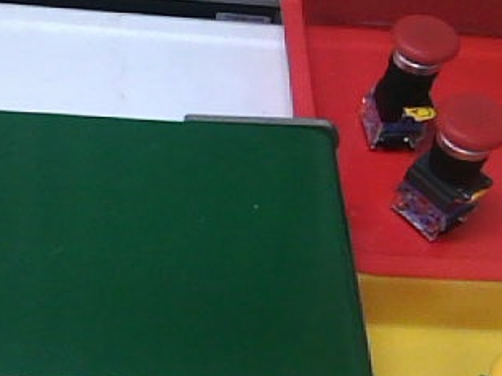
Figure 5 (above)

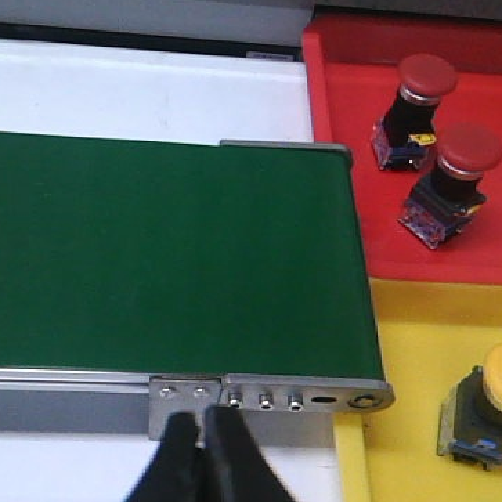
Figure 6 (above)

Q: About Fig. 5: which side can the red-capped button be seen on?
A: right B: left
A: A
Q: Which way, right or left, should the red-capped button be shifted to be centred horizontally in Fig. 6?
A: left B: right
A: A
